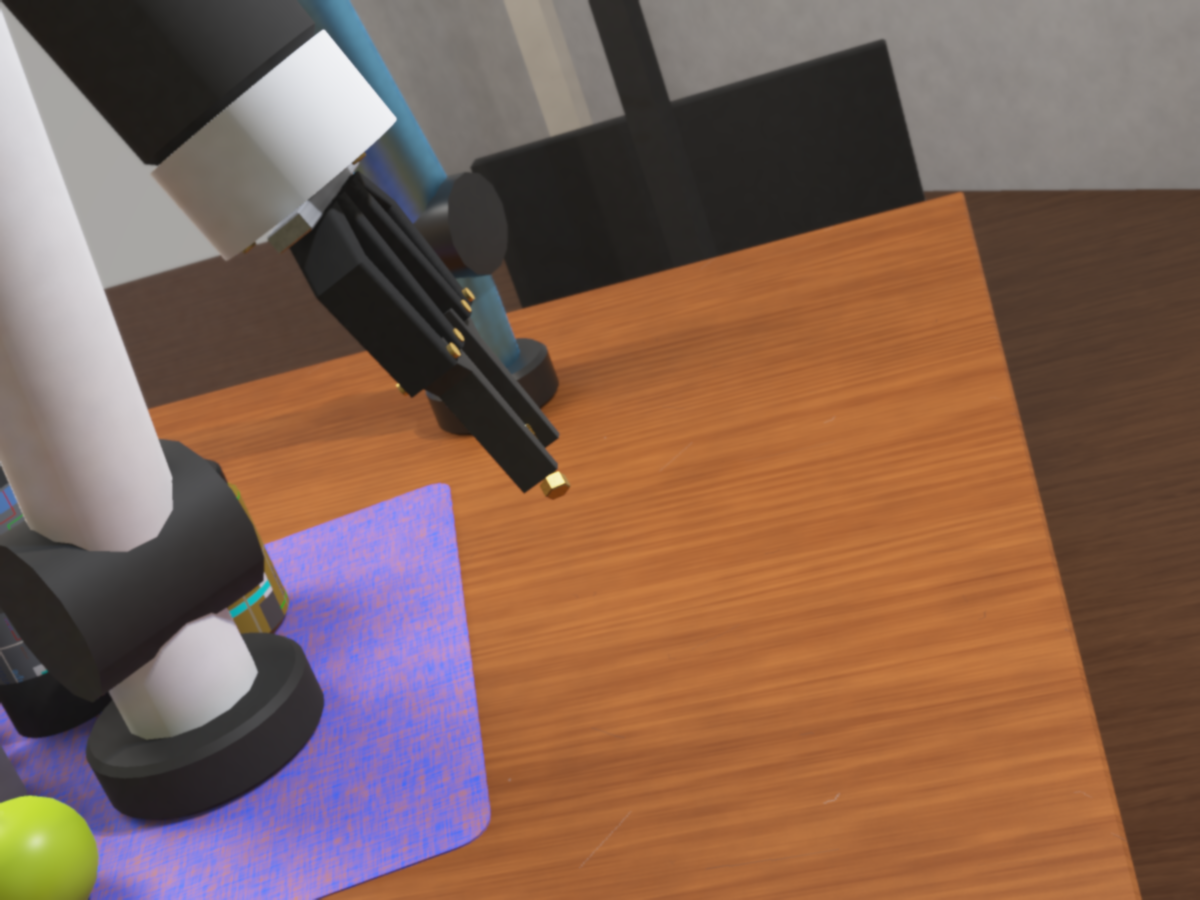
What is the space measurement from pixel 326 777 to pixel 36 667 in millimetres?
228

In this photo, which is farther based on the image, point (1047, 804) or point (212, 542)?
point (212, 542)

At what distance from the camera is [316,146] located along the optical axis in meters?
0.442

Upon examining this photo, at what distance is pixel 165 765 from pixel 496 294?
0.467 m

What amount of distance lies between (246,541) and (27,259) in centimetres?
19.0

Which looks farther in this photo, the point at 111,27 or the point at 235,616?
the point at 235,616

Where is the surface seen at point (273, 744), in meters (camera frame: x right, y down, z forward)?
(-0.168, 0.151, 0.811)

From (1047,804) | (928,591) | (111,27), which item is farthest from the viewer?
(928,591)

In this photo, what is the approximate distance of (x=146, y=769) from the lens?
31.31 inches

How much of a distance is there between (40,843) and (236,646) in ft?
0.475

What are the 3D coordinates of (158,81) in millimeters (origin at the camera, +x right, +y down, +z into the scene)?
(-121, -101, 432)

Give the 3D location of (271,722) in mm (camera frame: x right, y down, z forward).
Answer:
(-168, 140, 809)

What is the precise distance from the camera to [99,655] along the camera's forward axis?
0.759 metres

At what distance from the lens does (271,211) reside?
1.456ft

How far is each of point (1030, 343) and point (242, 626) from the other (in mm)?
2128

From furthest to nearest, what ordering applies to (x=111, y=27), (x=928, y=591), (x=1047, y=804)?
(x=928, y=591), (x=1047, y=804), (x=111, y=27)

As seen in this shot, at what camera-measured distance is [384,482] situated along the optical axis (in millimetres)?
1125

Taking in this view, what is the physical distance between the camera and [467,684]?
0.835 meters

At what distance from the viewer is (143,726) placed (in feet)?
2.676

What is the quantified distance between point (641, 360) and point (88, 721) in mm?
470

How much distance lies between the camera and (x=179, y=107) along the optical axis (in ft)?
1.425

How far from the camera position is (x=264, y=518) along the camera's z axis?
1138 mm

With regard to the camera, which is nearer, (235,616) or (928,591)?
(928,591)
